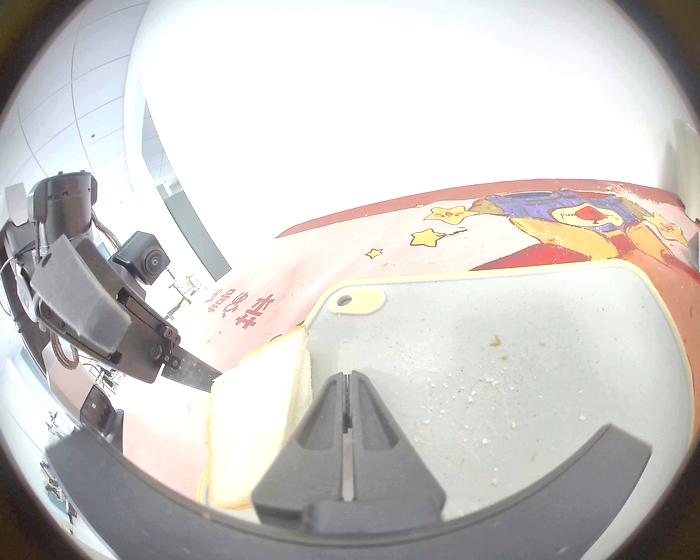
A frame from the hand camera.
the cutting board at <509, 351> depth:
7cm
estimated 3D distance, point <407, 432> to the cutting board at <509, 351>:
6cm
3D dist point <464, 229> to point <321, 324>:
17cm
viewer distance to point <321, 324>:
14cm
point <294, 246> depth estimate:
37cm
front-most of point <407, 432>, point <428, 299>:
point <407, 432>
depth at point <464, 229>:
18cm
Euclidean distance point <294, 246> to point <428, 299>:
31cm
